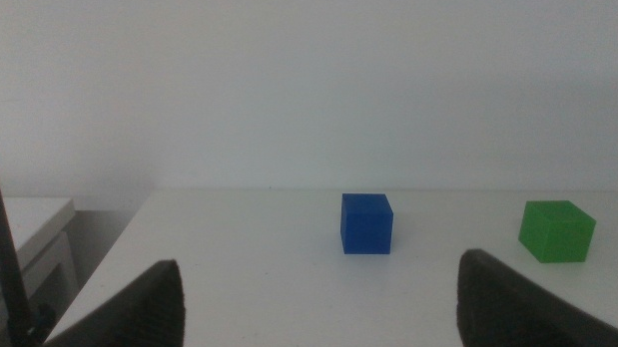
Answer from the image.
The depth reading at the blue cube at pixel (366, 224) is 48.5 cm.
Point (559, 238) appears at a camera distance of 47.1 cm.
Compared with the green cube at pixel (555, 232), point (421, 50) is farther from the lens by 11.7 cm.
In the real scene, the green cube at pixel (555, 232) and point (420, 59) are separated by 26.7 cm, point to point.
